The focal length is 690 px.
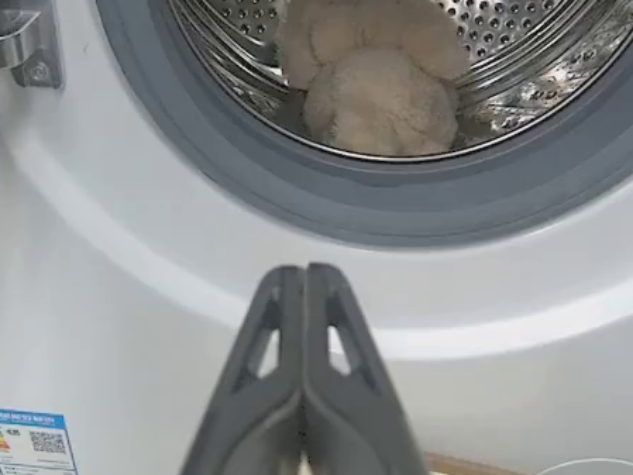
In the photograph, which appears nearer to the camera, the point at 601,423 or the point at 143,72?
the point at 143,72

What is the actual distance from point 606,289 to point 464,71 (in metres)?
0.257

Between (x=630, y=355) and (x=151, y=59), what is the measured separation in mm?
350

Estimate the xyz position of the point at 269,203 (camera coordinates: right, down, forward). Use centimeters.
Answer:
(-3.1, -2.1, 41.9)

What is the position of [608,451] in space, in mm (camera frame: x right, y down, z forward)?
(214, 159, 510)

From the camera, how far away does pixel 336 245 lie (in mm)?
433

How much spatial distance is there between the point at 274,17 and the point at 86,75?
0.361 metres

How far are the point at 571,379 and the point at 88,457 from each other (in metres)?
0.374

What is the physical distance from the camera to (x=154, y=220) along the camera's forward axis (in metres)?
0.428

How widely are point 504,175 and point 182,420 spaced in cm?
29.3

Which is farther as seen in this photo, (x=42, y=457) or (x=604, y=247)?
(x=42, y=457)

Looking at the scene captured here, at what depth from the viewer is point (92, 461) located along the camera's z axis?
0.552 meters

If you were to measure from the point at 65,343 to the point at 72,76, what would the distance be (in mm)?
191

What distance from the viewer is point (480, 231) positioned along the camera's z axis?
1.391 ft

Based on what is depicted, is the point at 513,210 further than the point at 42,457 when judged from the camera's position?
No

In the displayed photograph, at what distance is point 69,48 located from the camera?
14.43 inches

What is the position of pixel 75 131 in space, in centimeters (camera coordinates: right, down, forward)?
(-14.1, -6.1, 39.5)

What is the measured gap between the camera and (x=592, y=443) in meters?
0.505

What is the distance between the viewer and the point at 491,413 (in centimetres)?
48.9

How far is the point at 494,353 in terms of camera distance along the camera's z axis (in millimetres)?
454

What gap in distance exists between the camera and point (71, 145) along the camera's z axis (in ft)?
1.314
